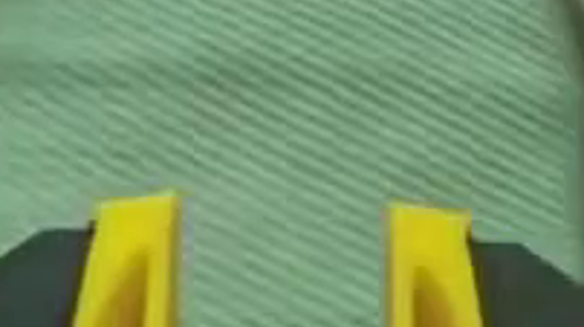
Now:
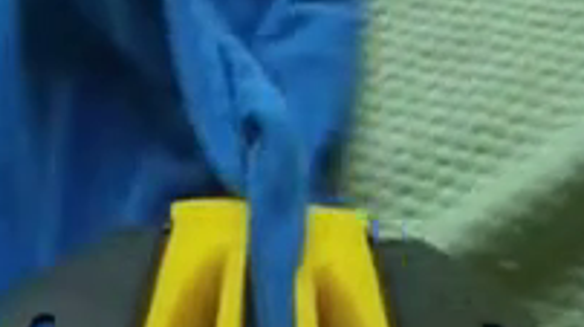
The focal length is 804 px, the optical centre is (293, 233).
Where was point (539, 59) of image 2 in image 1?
out of view
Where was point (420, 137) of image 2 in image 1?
out of view
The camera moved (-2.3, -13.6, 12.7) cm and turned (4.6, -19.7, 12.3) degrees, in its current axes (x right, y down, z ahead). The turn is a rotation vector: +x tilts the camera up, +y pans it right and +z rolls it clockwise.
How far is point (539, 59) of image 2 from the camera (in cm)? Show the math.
Same point in image 1: out of view, so can't triangulate
Estimated depth: about 24.3 cm
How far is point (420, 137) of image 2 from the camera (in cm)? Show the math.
Same point in image 1: out of view, so can't triangulate
Estimated depth: about 24.5 cm
